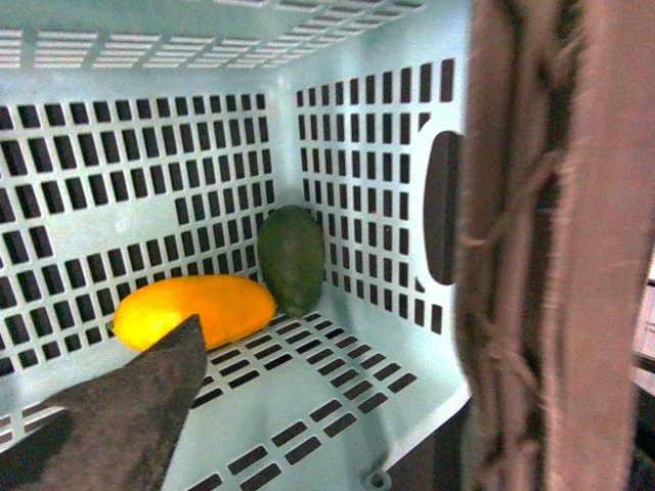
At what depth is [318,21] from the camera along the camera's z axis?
0.756 ft

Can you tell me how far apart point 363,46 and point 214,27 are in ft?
0.343

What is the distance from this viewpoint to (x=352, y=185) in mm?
319

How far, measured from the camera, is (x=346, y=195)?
12.88 inches

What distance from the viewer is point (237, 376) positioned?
29.7 cm

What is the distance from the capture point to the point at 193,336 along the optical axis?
0.093m

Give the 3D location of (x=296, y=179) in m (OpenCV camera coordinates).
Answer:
(-0.027, -0.063, 0.360)

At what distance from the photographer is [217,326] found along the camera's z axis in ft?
0.996

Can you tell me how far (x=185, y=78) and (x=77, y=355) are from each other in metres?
0.217

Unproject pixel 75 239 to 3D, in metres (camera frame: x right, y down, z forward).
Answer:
(-0.173, -0.008, 0.279)

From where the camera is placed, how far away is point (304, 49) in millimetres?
289

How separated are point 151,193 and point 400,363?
8.94 inches

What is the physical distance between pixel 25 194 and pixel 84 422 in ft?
0.819

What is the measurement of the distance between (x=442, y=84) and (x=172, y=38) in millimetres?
157

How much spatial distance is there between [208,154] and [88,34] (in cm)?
12.7

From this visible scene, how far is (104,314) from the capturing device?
0.304 meters

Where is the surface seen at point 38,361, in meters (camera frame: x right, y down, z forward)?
(-0.203, 0.077, 0.284)

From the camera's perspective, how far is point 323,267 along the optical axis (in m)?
0.356
